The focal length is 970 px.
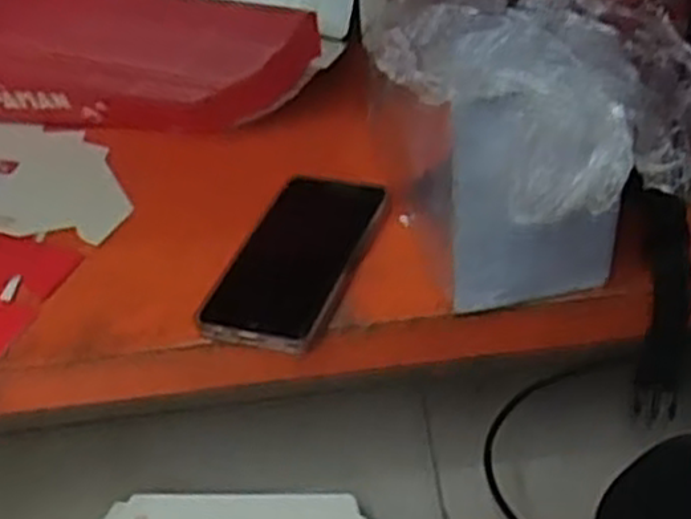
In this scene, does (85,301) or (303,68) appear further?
(303,68)

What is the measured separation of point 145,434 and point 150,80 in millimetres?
273

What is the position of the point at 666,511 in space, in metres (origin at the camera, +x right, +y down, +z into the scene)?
(0.185, 0.145, 0.539)

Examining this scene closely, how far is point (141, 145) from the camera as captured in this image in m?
0.79

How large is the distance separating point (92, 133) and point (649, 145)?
460mm

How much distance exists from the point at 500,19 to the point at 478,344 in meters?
0.20

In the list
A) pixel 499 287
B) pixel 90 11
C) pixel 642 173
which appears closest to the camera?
pixel 642 173

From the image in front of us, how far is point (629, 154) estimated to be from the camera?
19.87 inches

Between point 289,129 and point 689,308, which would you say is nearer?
point 689,308

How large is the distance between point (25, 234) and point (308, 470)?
0.887 ft

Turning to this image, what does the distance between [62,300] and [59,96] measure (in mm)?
203

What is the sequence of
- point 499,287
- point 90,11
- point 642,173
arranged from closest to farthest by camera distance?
point 642,173, point 499,287, point 90,11

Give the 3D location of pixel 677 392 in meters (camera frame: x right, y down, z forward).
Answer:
(0.234, 0.093, 0.664)

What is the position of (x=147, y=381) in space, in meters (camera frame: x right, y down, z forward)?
(-0.126, 0.078, 0.622)

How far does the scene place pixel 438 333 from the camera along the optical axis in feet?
2.04

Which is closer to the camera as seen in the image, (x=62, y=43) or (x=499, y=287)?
(x=499, y=287)

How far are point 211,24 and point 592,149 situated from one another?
327 millimetres

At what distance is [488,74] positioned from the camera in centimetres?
51.7

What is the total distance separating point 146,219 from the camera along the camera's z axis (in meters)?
0.73

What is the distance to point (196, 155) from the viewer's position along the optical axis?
2.592 feet

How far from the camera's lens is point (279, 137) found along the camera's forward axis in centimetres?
78.4

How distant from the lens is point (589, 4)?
0.57 meters

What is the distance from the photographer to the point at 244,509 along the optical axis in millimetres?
710
